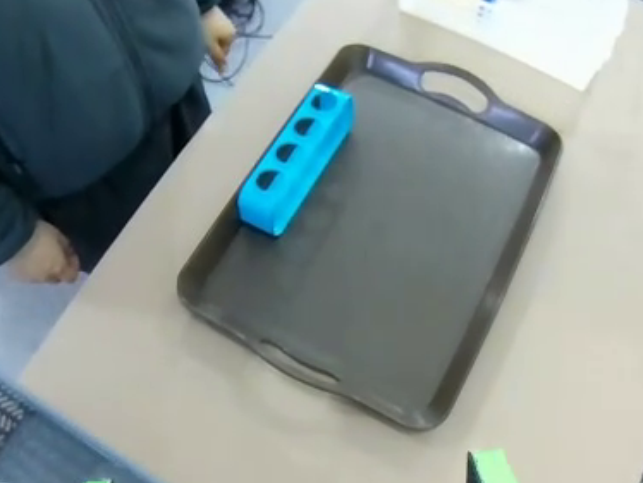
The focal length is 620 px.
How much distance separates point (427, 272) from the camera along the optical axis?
0.630m

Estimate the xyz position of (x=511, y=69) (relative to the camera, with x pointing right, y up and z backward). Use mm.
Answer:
(250, 225, -772)

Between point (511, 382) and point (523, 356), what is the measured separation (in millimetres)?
30

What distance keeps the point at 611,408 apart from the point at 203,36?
0.629m

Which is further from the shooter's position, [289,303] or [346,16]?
[346,16]

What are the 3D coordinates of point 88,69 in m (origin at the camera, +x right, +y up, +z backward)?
(-0.228, 0.177, -0.581)

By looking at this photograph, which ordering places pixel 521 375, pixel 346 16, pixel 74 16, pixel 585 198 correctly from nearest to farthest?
pixel 74 16
pixel 521 375
pixel 585 198
pixel 346 16

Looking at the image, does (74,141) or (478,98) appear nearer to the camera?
(74,141)

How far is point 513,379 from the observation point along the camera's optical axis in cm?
58.4

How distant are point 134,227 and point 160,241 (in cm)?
3.4

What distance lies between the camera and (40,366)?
0.573 meters

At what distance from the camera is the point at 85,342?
1.923 feet

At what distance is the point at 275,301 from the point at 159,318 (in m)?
0.118

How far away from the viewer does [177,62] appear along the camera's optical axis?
70.6 centimetres

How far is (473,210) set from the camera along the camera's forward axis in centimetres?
66.6

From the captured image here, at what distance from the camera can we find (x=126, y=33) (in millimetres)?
619

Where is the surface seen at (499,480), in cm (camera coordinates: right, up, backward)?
(3.6, -4.6, -11.4)

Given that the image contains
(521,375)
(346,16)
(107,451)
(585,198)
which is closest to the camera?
(107,451)

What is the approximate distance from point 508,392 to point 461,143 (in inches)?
11.34

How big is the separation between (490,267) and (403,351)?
13.3cm

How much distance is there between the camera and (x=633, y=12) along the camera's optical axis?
0.846 m

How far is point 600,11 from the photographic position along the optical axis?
31.89 inches

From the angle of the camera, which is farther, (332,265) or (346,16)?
(346,16)
